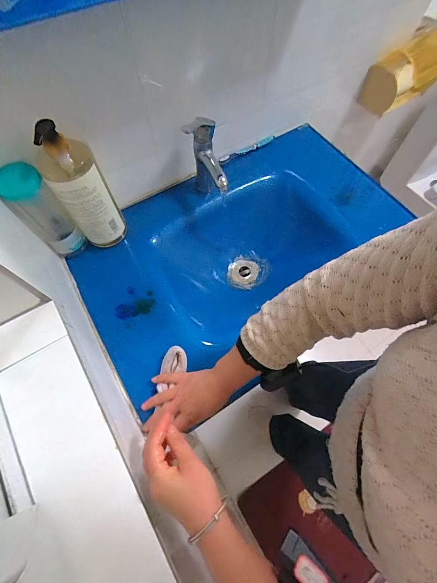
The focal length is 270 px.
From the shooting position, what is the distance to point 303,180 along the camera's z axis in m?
0.756

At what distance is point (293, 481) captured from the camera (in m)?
1.071

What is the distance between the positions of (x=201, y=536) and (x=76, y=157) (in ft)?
1.866

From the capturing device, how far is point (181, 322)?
0.610m

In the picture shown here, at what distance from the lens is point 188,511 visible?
0.297 metres

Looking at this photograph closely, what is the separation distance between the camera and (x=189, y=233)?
2.407ft

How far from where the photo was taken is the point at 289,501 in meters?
1.057

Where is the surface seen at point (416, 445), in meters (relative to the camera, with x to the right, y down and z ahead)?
(0.157, 0.122, 0.215)

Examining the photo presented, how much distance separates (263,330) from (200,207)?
45.5cm

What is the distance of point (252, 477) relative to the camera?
42.90 inches

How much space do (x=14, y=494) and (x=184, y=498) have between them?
0.192 metres

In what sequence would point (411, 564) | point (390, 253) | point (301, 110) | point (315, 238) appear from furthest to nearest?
point (301, 110) > point (315, 238) > point (390, 253) > point (411, 564)

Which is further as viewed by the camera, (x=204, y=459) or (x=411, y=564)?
(x=204, y=459)

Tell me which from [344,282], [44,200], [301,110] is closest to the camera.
[344,282]

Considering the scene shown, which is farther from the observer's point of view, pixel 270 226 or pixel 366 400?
pixel 270 226

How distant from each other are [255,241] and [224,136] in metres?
0.542

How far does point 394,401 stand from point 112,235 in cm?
58.6

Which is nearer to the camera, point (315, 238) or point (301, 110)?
point (315, 238)

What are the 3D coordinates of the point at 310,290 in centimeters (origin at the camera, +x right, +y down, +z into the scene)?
(11.5, -0.1, 33.6)

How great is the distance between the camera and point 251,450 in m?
1.122

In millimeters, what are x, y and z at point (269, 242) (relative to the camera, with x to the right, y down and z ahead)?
(145, -141, 778)

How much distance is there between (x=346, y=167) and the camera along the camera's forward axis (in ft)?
2.456

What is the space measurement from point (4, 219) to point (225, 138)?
0.877 metres
